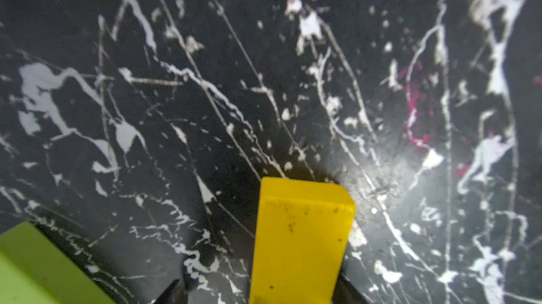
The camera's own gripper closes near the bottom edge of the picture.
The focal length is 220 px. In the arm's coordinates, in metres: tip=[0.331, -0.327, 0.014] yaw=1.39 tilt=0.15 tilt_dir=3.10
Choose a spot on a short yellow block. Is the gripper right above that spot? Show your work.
Short yellow block: at (296, 266)
Where the gripper would land: (264, 293)
Error right in the picture ≈ 0.011 m
Error up in the picture ≈ 0.026 m
Picture right, in the arm's axes = (cos(yaw), sin(yaw)) = (cos(1.39), sin(1.39)) = (0.180, 0.984)
Picture up, in the arm's axes = (-sin(yaw), cos(yaw)) = (-0.984, 0.180)
Move = error right · picture right + error up · picture up = 0.011 · (0.180, 0.984) + 0.026 · (-0.984, 0.180) = (-0.024, 0.016) m
New position = tip + move = (0.331, -0.327) + (-0.024, 0.016) = (0.307, -0.311) m
Distance to move = √((-0.024)² + 0.016²) = 0.029 m
Lined up (within 0.02 m)? 0.029 ≥ 0.02, so no
